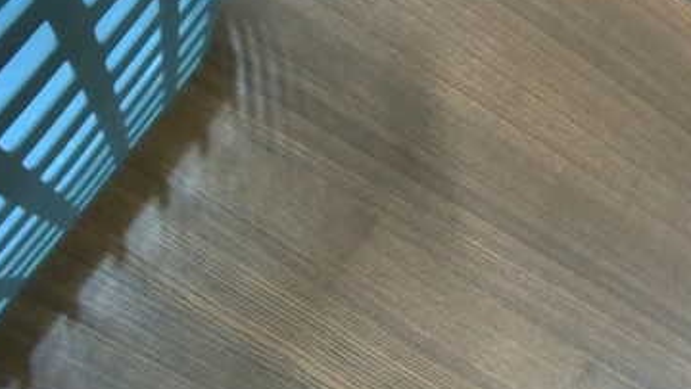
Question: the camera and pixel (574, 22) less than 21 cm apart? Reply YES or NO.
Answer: NO

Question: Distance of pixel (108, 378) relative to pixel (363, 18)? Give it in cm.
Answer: 25.2 cm

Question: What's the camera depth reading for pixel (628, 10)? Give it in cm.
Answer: 43.7 cm

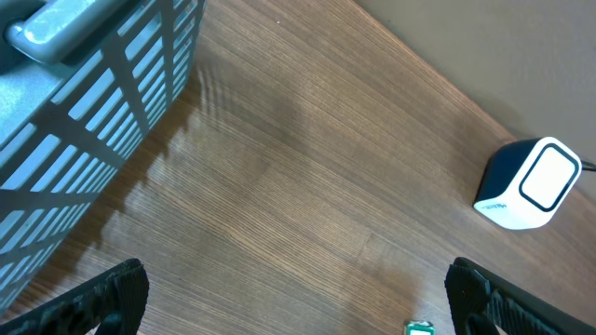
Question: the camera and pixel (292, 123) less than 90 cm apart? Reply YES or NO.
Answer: YES

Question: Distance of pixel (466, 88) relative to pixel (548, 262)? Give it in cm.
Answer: 32.2 cm

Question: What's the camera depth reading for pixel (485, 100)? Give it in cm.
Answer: 49.1 cm

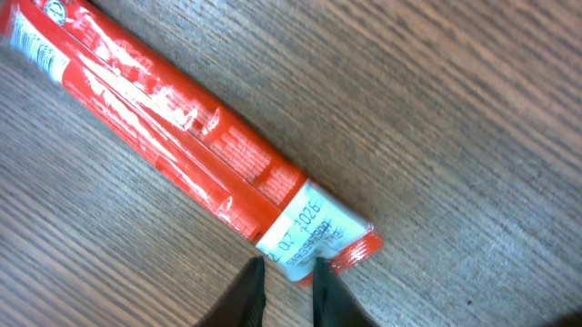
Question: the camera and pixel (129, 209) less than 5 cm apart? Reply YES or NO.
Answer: NO

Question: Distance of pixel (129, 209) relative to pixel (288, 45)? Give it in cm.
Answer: 8.8 cm

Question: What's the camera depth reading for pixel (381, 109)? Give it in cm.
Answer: 9.1 cm

